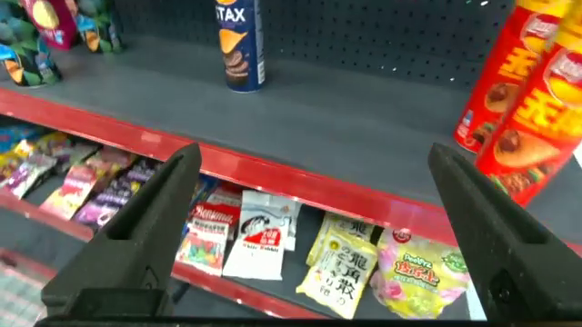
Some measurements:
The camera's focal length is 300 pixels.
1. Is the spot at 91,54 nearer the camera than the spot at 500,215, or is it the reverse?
The spot at 500,215.
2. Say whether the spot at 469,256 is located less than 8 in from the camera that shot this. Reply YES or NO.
YES.
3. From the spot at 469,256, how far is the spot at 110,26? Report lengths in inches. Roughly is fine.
27 in.
